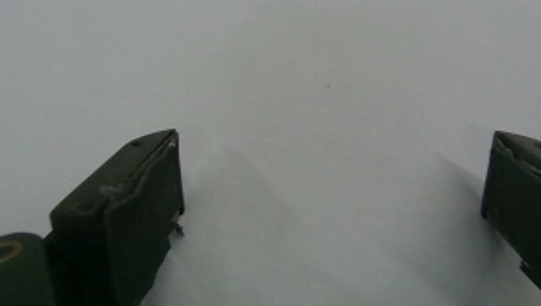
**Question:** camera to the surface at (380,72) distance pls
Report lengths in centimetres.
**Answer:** 12.9 centimetres

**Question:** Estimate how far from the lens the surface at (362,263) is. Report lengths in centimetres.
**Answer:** 10.1 centimetres

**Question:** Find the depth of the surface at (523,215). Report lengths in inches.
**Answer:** 2.9 inches

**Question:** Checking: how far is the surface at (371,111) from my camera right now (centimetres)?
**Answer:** 12.2 centimetres

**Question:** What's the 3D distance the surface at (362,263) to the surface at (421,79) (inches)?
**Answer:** 2.6 inches

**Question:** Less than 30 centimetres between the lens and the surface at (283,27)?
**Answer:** yes

